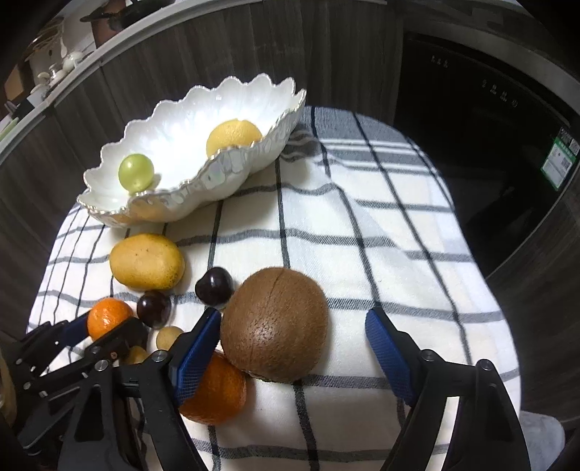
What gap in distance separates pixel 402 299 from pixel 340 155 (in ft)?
0.548

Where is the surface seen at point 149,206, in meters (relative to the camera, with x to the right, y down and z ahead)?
(-0.102, -0.030, 0.133)

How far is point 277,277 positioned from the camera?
109 millimetres

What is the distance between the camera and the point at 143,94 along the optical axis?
0.497 m

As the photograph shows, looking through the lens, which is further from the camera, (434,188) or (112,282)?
(434,188)

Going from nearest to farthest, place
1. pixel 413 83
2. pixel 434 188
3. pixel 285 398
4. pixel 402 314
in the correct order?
pixel 285 398, pixel 402 314, pixel 434 188, pixel 413 83

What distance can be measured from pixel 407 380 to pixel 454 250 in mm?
137

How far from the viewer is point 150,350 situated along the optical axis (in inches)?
5.11

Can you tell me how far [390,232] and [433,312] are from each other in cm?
7.2

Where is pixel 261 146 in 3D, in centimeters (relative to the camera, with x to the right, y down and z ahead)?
(-2.4, -7.7, 15.5)

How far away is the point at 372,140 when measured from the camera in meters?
0.246

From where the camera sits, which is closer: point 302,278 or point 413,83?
point 302,278

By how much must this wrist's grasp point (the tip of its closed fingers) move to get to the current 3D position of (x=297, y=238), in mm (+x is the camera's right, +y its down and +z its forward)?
(2, -45, 43)

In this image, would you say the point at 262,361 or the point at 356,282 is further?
the point at 356,282

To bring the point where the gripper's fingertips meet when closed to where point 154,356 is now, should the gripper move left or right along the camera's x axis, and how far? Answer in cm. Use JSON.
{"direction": "left", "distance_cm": 5.7}

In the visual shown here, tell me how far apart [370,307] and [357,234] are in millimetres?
60

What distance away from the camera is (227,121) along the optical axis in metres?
0.182

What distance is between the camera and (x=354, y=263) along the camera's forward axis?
157 millimetres

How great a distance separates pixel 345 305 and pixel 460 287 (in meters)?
0.094

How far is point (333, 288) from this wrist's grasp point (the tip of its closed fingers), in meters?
0.034

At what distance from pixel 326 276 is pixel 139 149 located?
32.1 centimetres

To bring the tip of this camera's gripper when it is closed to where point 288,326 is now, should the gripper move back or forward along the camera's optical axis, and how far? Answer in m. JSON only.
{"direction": "back", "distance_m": 0.037}

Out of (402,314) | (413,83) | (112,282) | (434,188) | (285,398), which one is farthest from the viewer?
(413,83)

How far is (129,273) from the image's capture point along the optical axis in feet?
0.447

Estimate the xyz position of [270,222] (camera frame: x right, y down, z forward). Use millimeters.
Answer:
(-19, -22, 185)

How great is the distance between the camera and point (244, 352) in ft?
0.301

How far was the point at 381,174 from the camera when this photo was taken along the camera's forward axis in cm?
20.9
